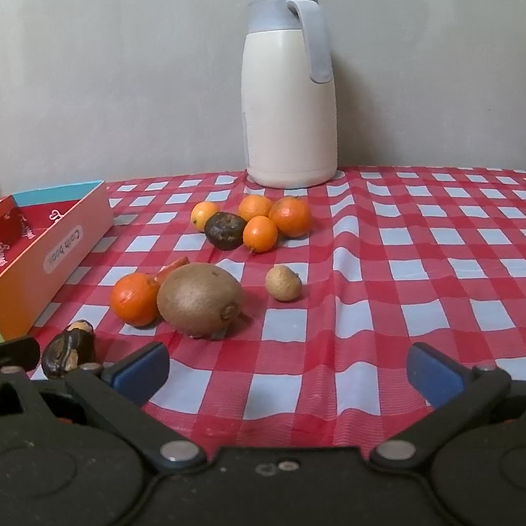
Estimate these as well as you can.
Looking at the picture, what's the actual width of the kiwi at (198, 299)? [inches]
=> The kiwi at (198, 299): about 2.1 inches.
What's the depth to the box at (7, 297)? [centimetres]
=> Approximately 22.2 centimetres.
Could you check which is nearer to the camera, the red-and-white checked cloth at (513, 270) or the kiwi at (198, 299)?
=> The kiwi is in front.
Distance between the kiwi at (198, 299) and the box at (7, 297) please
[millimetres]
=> I get 161 millimetres.
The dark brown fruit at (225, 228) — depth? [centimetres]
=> I'd estimate 33.9 centimetres.
